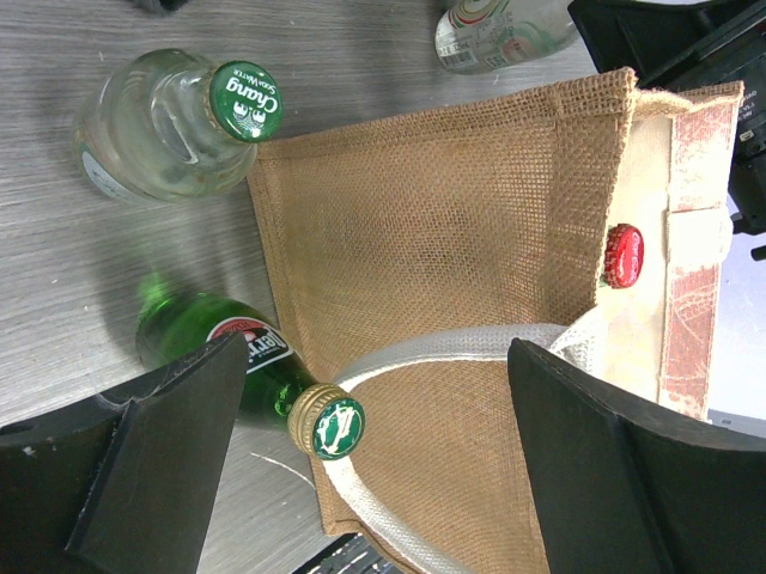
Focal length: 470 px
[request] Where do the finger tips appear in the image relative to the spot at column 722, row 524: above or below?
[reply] above
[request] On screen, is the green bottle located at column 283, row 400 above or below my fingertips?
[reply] below
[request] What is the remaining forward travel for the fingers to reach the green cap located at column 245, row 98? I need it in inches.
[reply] 2.6 in
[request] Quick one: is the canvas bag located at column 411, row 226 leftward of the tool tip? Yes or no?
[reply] no
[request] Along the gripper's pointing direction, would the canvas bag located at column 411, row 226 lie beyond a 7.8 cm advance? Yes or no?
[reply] yes
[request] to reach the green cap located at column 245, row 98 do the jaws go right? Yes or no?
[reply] no
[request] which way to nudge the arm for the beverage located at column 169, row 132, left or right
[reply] left
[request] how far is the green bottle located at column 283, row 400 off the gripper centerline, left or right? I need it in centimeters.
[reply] left: 3.9 cm
